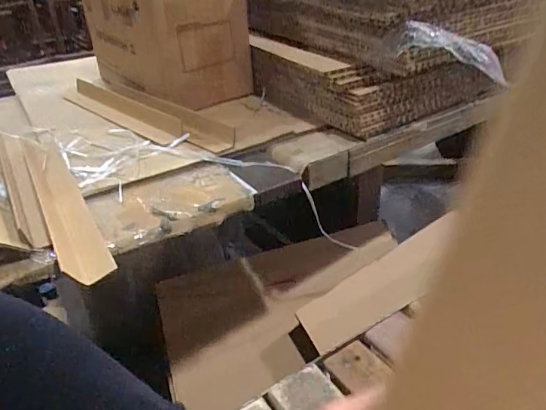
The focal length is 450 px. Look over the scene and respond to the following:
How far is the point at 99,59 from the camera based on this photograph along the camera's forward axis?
1343mm

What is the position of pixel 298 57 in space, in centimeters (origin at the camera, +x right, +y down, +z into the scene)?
(6.3, -36.5, 111.7)

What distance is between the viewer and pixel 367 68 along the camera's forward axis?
0.948m

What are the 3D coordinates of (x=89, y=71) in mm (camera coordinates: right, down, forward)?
(-538, -392, 1321)

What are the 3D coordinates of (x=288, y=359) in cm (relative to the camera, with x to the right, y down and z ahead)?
(4.2, 40.5, 118.6)

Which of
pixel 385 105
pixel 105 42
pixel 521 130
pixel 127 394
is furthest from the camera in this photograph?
pixel 105 42

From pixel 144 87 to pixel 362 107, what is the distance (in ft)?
2.090

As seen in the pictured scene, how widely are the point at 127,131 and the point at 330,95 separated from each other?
0.471 m

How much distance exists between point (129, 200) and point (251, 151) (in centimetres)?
28.2

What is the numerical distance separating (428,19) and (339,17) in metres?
0.173

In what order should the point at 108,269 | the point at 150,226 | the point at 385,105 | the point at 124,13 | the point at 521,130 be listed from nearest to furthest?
the point at 521,130, the point at 108,269, the point at 150,226, the point at 385,105, the point at 124,13

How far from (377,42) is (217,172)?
1.327 feet

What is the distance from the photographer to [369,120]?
969 millimetres

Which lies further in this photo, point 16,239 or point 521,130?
point 16,239

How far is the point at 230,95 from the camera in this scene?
122.3cm

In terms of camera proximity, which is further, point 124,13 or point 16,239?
point 124,13

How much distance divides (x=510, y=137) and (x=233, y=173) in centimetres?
73.8

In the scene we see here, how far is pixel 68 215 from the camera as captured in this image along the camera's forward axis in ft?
2.480

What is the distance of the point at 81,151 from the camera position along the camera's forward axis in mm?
964

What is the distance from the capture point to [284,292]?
48.16 inches

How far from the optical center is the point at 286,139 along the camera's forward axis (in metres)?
1.021

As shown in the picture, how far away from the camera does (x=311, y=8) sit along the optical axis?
3.049ft

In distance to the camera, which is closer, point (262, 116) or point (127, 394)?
point (127, 394)
